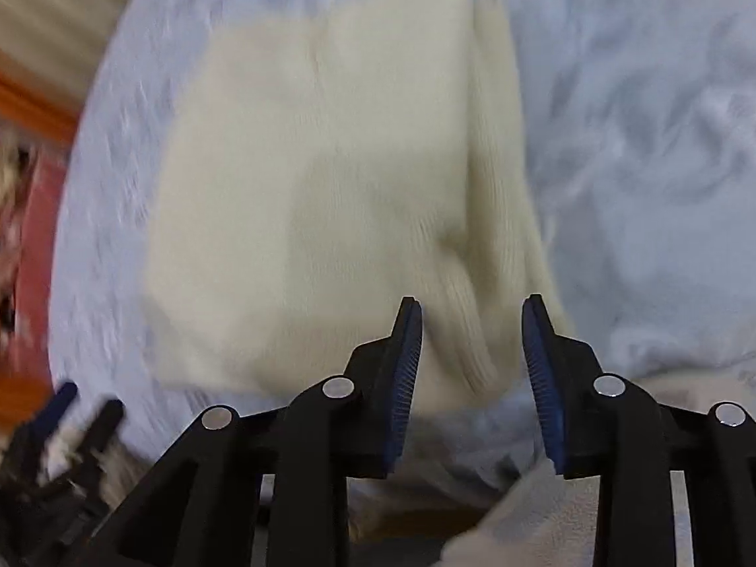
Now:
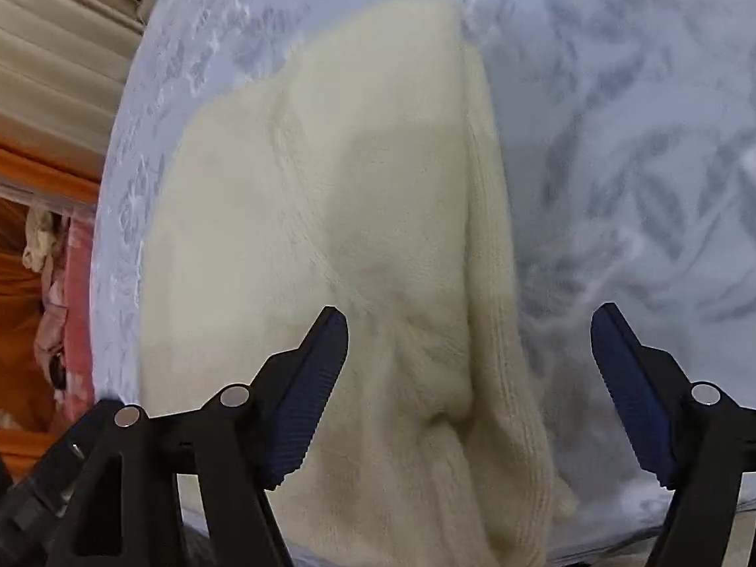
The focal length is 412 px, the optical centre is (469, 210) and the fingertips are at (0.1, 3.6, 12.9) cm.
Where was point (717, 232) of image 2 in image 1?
[679, 140]
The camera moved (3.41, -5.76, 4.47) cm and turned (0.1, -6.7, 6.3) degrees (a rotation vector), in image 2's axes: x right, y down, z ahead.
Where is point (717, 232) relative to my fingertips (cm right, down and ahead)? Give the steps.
In image 1: (679, 140)
Lens distortion: too large to triangulate
Depth by eye ≈ 13.5 cm
Right of the camera ≈ 9.4 cm
Down from the camera ≈ 0.8 cm
Offset = (right, down, depth) - fingertips = (9.4, 0.8, 13.5) - (0.1, 3.6, 12.9) = (9.3, -2.8, 0.6) cm
Between the fingers? no
